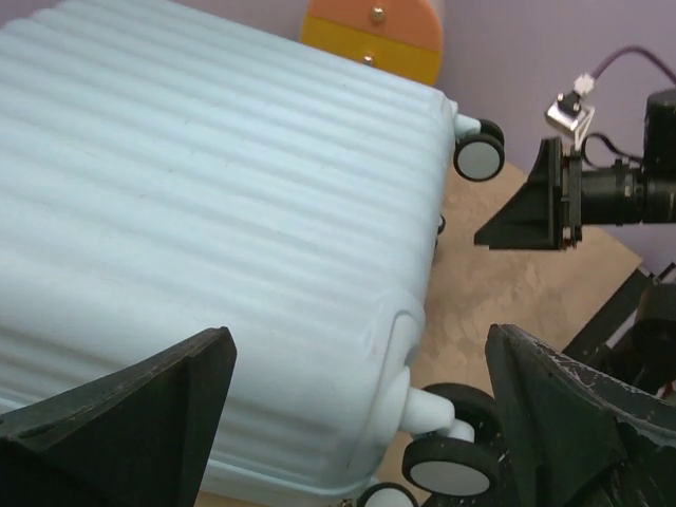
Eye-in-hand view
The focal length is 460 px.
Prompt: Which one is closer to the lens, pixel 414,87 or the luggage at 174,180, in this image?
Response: The luggage at 174,180, it seems.

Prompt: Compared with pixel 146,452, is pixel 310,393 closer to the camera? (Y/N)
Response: N

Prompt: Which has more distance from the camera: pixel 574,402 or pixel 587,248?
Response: Pixel 587,248, it's more distant.

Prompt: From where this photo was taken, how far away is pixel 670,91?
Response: The depth is 35.2 cm.

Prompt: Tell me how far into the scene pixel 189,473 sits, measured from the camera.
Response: Approximately 11.7 cm.

